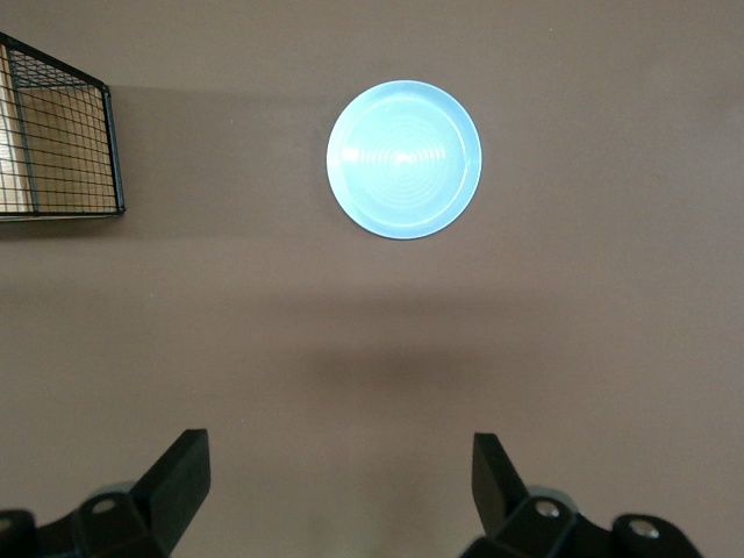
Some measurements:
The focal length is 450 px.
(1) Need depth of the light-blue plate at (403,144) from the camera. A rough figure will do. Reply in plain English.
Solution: From the viewpoint of this photo, the light-blue plate at (403,144) is 55 cm away.
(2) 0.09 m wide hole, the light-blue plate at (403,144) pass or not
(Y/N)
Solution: N
